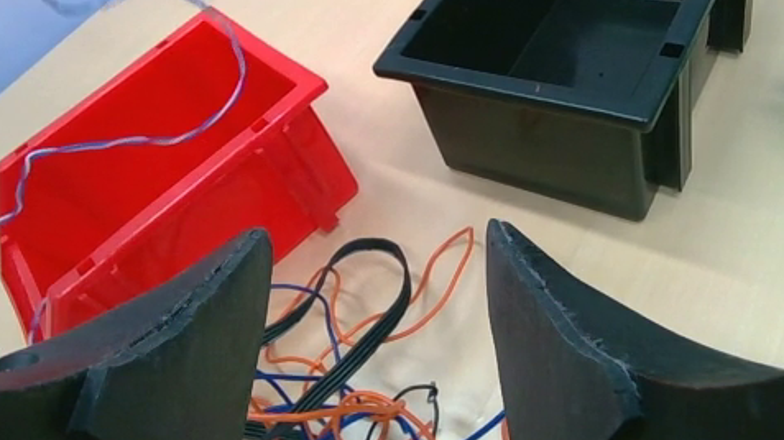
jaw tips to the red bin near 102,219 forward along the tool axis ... 5.0 inches
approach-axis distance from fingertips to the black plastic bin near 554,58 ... 7.4 inches
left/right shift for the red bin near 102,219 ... 6.4 inches to the left
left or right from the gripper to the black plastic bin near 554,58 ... right
